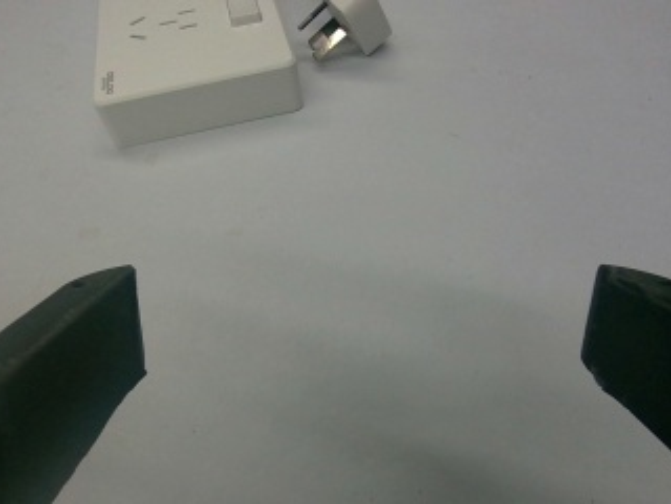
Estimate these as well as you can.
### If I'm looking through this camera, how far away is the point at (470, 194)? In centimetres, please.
17.7 centimetres

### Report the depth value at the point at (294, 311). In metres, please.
0.153 metres

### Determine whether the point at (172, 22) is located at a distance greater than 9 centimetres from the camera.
Yes

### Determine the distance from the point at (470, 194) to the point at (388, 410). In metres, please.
0.088 metres

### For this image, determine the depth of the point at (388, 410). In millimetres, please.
134 millimetres

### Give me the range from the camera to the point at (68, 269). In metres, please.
0.166 metres

